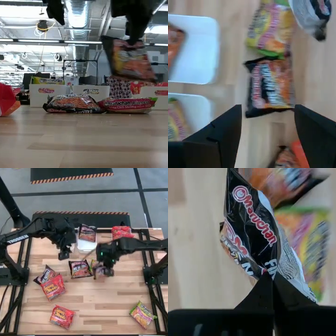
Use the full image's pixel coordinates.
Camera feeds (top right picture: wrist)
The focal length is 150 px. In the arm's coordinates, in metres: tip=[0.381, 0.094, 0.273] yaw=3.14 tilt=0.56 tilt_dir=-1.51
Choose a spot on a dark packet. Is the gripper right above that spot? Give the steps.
Dark packet: pixel (270, 88)
Where the gripper would land: (263, 116)
Error right in the picture ~ 0.016 m
Error up in the picture ~ 0.060 m
Picture right, in the arm's axes = (cos(yaw), sin(yaw)) = (cos(3.14), sin(3.14)) = (-1.000, 0.002)
Picture up, in the arm's axes = (-sin(yaw), cos(yaw)) = (-0.002, -1.000)
Move = error right * picture right + error up * picture up = 0.016 * (-1.000, 0.002) + 0.060 * (-0.002, -1.000) = (-0.016, -0.060) m
Target = tip + move = (0.381, 0.094) + (-0.016, -0.060) = (0.365, 0.034) m
Length of the move = sqrt((-0.016)**2 + (-0.060)**2) = 0.062 m
Lined up (within 0.02 m)? 0.062 >= 0.02, so no
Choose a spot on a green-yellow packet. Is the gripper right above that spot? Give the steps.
Green-yellow packet: pixel (268, 28)
Where the gripper would land: (263, 116)
Error right in the picture ~ 0.014 m
Error up in the picture ~ 0.206 m
Picture right, in the arm's axes = (cos(yaw), sin(yaw)) = (cos(3.14), sin(3.14)) = (-1.000, 0.002)
Picture up, in the arm's axes = (-sin(yaw), cos(yaw)) = (-0.002, -1.000)
Move = error right * picture right + error up * picture up = 0.014 * (-1.000, 0.002) + 0.206 * (-0.002, -1.000) = (-0.014, -0.206) m
Target = tip + move = (0.381, 0.094) + (-0.014, -0.206) = (0.367, -0.112) m
Length of the move = sqrt((-0.014)**2 + (-0.206)**2) = 0.206 m
Lined up (within 0.02 m)? 0.206 >= 0.02, so no
